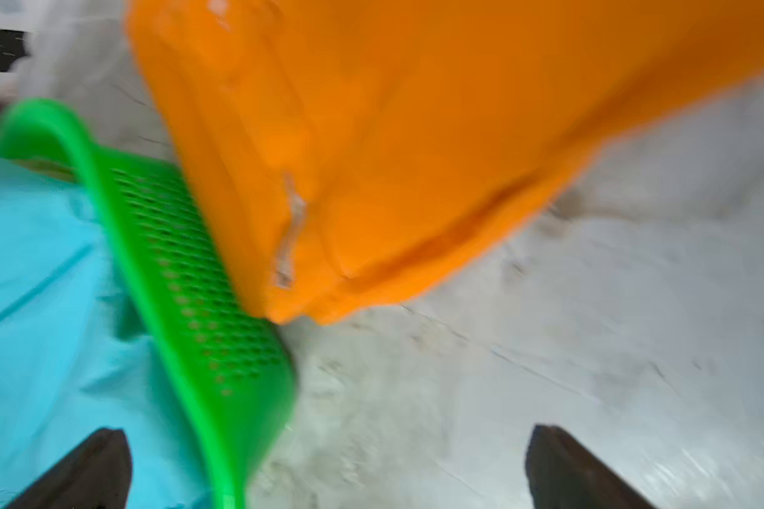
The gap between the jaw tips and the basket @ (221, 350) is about 13.3 centimetres.
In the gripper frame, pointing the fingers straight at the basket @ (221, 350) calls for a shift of 5.8 centimetres left and 6.8 centimetres down.
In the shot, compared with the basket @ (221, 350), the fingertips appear lower.
